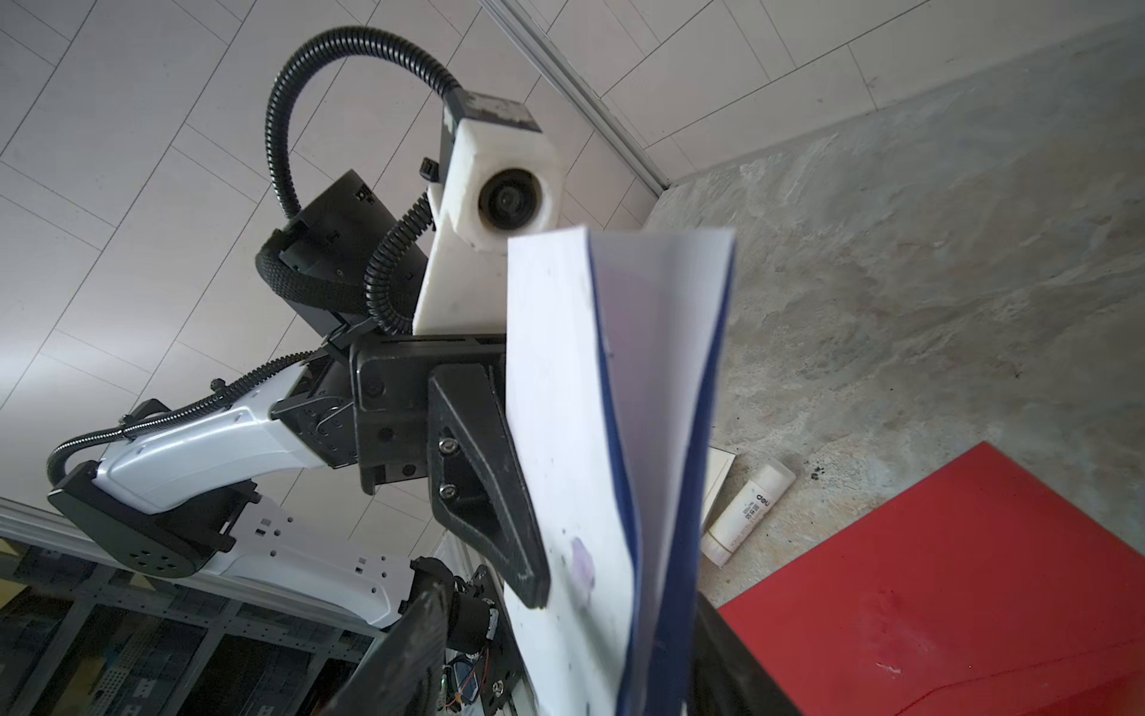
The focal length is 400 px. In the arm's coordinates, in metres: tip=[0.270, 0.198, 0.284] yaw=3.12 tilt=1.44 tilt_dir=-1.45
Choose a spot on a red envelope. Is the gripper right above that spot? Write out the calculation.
Red envelope: pixel (961, 589)
Where the gripper would land: (554, 619)
Gap right in the image ≈ 0.064 m
Gap up in the image ≈ 0.070 m
Image right, in the arm's axes = (cos(yaw), sin(yaw)) = (cos(3.12), sin(3.12)) = (-1.000, 0.022)
Image up, in the arm's axes = (-sin(yaw), cos(yaw)) = (-0.022, -1.000)
Move = gap right × image right + gap up × image up = 0.064 × (-1.000, 0.022) + 0.070 × (-0.022, -1.000) = (-0.066, -0.069) m
Target = tip + move = (0.270, 0.198) + (-0.066, -0.069) = (0.204, 0.129) m
Distance to move = √((-0.066)² + (-0.069)²) = 0.095 m
Lined up (within 0.02 m)? 0.095 ≥ 0.02, so no
